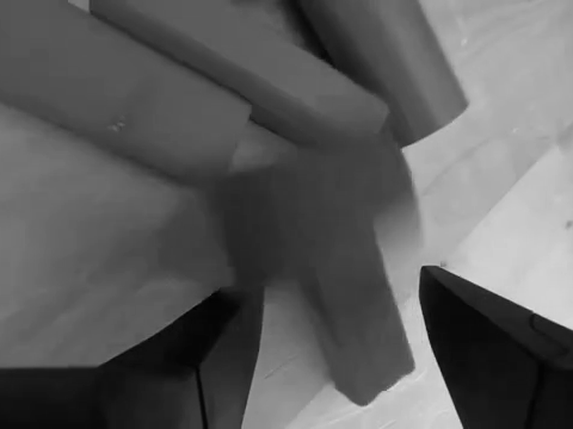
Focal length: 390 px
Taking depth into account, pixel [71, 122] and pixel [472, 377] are 9.8 centimeters apart.
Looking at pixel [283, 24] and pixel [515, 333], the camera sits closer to pixel [515, 333].
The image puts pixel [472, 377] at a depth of 7.3 centimeters.
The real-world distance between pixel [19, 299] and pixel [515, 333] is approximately 10.4 centimeters.
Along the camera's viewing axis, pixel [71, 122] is 8.5 centimeters out.
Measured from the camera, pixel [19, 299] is 9.1 centimeters away.
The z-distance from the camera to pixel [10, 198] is 9.0 centimeters.
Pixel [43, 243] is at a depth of 9.3 centimeters.
